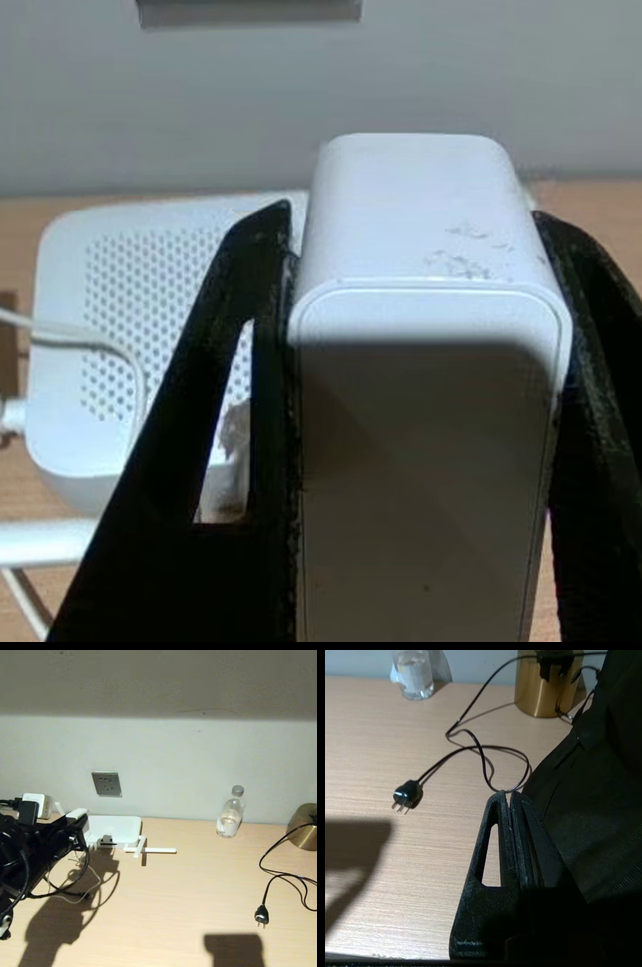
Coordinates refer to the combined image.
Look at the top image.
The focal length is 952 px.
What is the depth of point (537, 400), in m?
0.09
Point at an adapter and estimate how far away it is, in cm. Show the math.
Pixel: (428, 388)
Edge pixels: (302, 401), (559, 408)
Apparent size = √((559 − 302)² + (408 − 401)²) = 257 px
True size ≈ 2.5 cm
Depth = focal length × true size / apparent size = 952 × 2.5 / 257 = 9.3 cm
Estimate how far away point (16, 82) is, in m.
0.35
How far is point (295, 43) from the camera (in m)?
0.36
